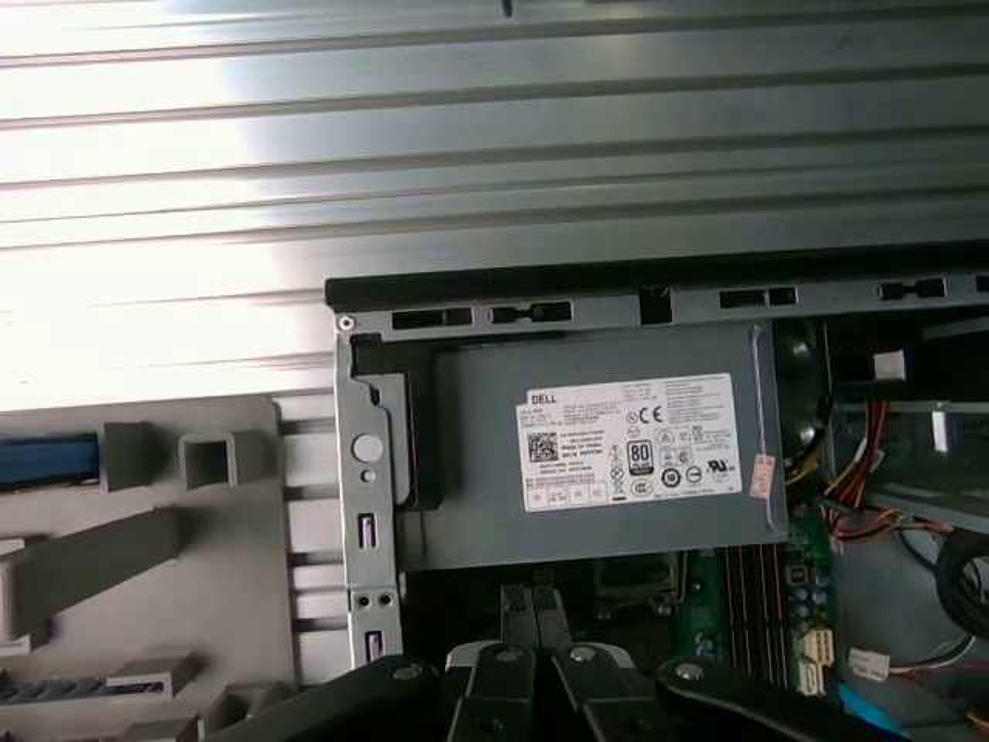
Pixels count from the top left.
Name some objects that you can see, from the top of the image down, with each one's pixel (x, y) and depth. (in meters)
- silver power supply unit: [518, 430], 0.215 m
- blue metal part: [56, 459], 0.298 m
- black cable: [961, 600], 0.322 m
- green circuit board: [700, 619], 0.353 m
- black cable: [960, 648], 0.346 m
- blue metal part: [855, 705], 0.319 m

